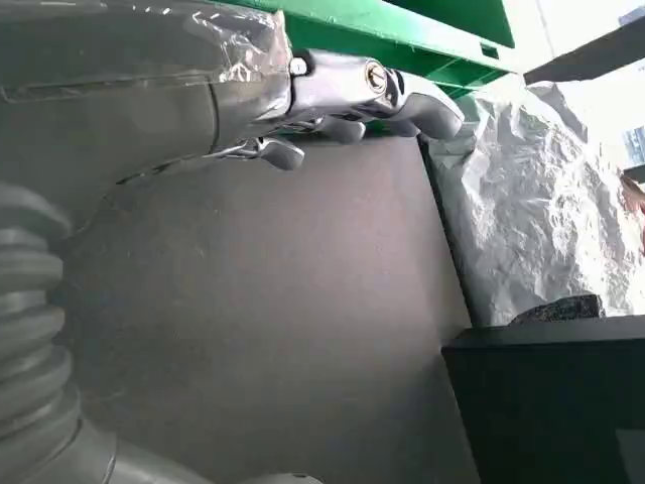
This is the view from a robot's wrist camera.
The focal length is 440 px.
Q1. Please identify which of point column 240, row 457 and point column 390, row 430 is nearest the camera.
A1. point column 240, row 457

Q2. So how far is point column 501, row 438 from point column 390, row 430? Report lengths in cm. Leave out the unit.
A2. 8.4

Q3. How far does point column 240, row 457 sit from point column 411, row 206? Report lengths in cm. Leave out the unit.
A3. 19.1

